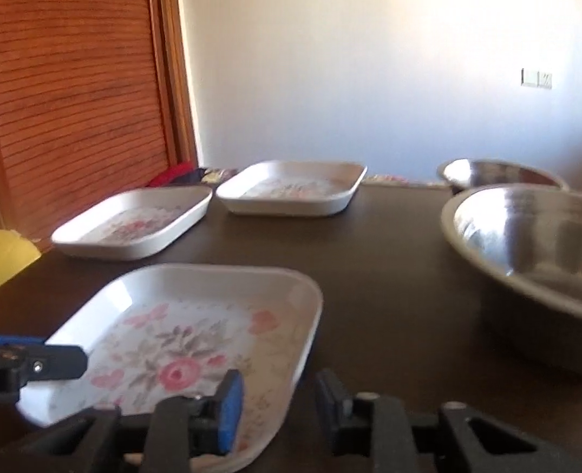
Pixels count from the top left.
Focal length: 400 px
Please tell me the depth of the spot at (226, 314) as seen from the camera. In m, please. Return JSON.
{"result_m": 0.23}
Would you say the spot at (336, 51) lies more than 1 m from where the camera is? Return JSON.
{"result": true}
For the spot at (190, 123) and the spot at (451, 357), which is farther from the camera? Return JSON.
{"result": "spot at (190, 123)"}
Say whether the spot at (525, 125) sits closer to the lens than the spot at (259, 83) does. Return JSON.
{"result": true}
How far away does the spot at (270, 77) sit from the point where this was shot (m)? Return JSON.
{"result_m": 2.15}
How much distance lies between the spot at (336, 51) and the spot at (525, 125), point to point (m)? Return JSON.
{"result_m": 1.06}
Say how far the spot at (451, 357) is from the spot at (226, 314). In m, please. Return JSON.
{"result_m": 0.13}
